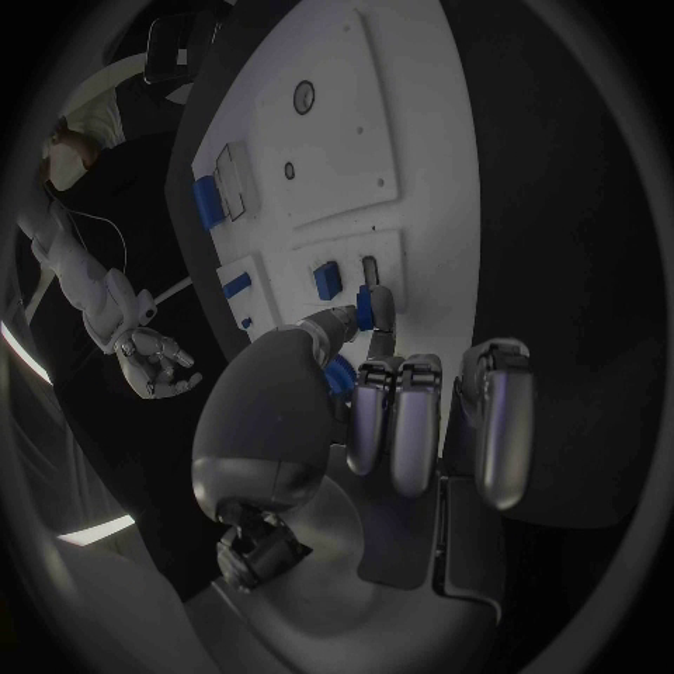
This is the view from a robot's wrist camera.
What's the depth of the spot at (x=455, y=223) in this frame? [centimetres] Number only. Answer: 9.7
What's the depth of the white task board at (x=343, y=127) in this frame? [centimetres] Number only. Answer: 9.7
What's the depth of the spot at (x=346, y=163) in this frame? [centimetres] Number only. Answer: 11.0
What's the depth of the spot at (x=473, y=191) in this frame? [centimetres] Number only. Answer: 8.1
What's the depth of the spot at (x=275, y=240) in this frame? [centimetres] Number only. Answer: 19.5
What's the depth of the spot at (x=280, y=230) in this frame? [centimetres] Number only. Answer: 18.5
